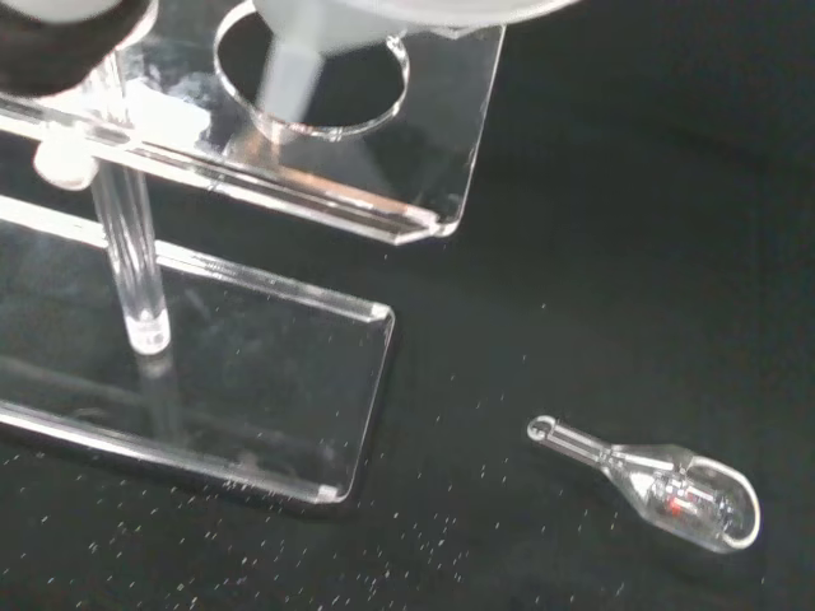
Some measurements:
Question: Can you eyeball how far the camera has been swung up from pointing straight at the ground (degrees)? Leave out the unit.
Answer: 31

